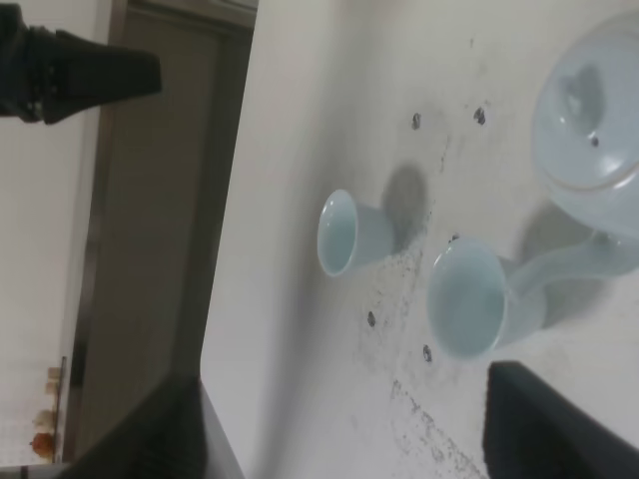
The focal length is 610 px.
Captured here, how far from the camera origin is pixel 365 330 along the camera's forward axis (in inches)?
17.23

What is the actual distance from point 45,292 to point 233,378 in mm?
569

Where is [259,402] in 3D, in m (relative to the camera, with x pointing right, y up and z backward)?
(-0.064, -0.164, -0.618)

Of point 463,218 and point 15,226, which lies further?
point 15,226

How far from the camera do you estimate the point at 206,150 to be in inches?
47.54

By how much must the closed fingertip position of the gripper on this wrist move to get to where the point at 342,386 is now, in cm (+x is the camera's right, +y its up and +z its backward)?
(1.3, -8.1, -34.2)

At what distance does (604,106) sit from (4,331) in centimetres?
113.0

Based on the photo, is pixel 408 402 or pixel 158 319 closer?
pixel 408 402

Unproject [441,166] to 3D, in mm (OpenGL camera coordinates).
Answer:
(72, 45, -368)

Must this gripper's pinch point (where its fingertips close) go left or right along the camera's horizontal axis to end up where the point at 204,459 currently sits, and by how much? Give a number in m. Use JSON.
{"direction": "left", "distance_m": 0.025}

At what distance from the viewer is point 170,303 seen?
1249 millimetres

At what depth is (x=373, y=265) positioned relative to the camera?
17.11 inches

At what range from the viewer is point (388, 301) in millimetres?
411

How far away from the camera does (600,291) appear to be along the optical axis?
258mm

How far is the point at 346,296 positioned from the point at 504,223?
0.585 ft

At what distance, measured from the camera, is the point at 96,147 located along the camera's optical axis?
105.3 centimetres

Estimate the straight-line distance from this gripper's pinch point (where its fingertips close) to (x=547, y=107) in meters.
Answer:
0.134

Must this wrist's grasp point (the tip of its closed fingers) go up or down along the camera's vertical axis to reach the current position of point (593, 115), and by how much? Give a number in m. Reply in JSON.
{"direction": "up", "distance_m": 0.068}

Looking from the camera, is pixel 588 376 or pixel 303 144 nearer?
pixel 588 376

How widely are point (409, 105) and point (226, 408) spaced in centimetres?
45.0

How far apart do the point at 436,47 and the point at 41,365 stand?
101.9 cm

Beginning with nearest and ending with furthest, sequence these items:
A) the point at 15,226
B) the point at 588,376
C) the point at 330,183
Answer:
the point at 588,376 < the point at 330,183 < the point at 15,226

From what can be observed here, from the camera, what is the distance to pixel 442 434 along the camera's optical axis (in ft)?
1.143

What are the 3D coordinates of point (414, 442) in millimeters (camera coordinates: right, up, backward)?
(57, -123, -372)

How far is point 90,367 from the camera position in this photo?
3.936ft

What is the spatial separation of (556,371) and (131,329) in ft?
3.514

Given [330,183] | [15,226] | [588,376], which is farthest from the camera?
[15,226]
